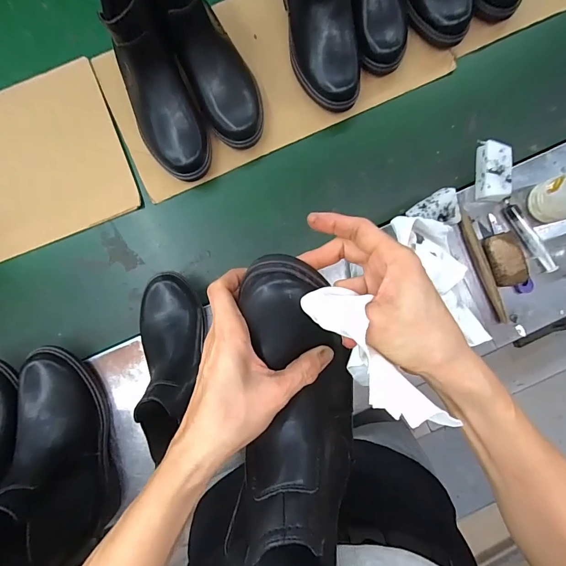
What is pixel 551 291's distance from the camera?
52.8cm

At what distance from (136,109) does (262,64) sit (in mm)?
206

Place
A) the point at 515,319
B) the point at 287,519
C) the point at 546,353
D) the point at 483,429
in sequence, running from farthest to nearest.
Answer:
the point at 546,353
the point at 515,319
the point at 483,429
the point at 287,519

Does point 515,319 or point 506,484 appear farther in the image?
point 515,319

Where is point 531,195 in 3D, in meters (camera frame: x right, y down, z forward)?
(0.356, -0.126, 0.521)

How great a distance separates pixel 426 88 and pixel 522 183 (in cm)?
20.7

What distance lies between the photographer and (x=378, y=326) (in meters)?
0.223

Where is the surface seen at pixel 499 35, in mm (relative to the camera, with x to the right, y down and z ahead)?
(341, -390, 572)

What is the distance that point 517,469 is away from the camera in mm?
247

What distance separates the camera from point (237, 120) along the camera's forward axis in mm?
528

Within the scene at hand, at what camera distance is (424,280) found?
234 millimetres

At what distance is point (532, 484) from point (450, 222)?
0.342m

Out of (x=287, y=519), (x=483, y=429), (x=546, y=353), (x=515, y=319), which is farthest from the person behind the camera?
(x=546, y=353)

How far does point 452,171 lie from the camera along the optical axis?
1.850ft

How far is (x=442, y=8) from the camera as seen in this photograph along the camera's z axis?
0.551m

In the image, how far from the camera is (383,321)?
22.3 centimetres

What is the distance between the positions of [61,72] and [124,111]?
0.125m

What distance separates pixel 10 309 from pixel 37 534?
1.088 feet

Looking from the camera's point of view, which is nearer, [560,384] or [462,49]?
[462,49]

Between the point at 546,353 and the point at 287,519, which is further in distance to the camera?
the point at 546,353

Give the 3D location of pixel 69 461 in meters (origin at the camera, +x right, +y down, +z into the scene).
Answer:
(-0.257, 0.214, 0.437)

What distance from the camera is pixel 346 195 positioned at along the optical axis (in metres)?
0.558

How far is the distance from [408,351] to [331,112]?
1.518 feet
